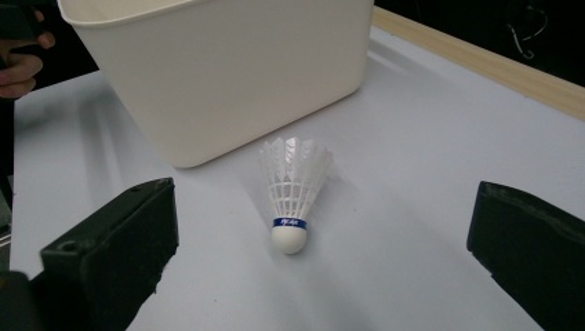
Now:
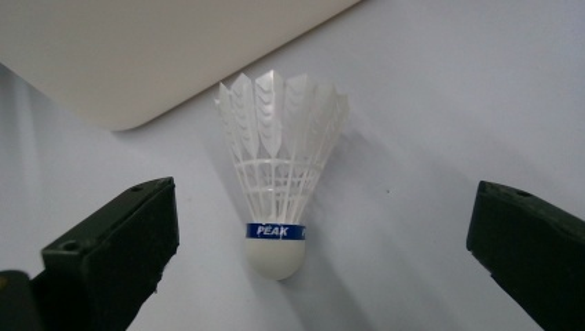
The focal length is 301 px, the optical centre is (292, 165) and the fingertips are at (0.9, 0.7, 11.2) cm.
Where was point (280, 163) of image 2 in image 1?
[296, 185]
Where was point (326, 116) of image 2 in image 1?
[321, 162]
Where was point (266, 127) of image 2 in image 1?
[290, 165]
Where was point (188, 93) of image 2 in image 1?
[233, 146]
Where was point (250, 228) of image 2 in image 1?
[276, 221]
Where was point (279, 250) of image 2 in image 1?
[293, 232]
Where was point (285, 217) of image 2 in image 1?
[296, 215]
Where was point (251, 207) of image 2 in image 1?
[277, 210]
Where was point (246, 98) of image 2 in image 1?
[280, 149]
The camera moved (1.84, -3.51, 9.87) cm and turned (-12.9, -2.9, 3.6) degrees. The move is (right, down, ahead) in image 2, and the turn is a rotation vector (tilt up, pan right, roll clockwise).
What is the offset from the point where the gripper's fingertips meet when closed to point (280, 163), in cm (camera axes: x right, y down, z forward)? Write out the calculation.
In image 1: (296, 185)
Lens distortion: small
Corrected for the turn = (296, 185) rotated by (12.9, 2.9, -3.6) degrees = (311, 116)
Disparity in y = 116 − 163 = -47 px
Pixels from centre = 116 − 165 = -49 px
Depth = (focal length × move down − pixels from centre × move ahead) / disparity = (301 × (-3.51) − (-49) × 9.87) / (-47) = (-1056.51 − (-483.63)) / (-47) = -572.88 / (-47) = 12.2 cm
Right of the camera = (x − centre x) × depth / focal length = (280 − 292) × 12.2 / 301 = -0.5 cm
Down from the camera = (y − centre y) × depth / focal length = (163 − 165) × 12.2 / 301 = -0.1 cm
From the fingertips = (right, down, depth) − fingertips = (-0.5, -0.1, 12.2) − (0.9, 0.7, 11.2) = (-1.4, -0.8, 1.0) cm
Between the fingers? maybe
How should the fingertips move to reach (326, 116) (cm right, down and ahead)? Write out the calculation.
In image 1: (321, 162)
Lens distortion: small
Corrected for the turn = (321, 162) rotated by (12.9, 2.9, -3.6) degrees = (335, 90)
Disparity in y = 90 − 116 = -26 px
Pixels from centre = 90 − 165 = -75 px
Depth = (focal length × move down − pixels from centre × move ahead) / disparity = (301 × (-3.51) − (-75) × 9.87) / (-26) = (-1056.51 − (-740.25)) / (-26) = -316.26 / (-26) = 12.2 cm
Right of the camera = (x − centre x) × depth / focal length = (326 − 292) × 12.2 / 301 = 1.4 cm
Down from the camera = (y − centre y) × depth / focal length = (116 − 165) × 12.2 / 301 = -2.0 cm
From the fingertips = (right, down, depth) − fingertips = (1.4, -2.0, 12.2) − (0.9, 0.7, 11.2) = (0.5, -2.7, 1.0) cm
Between the fingers? no
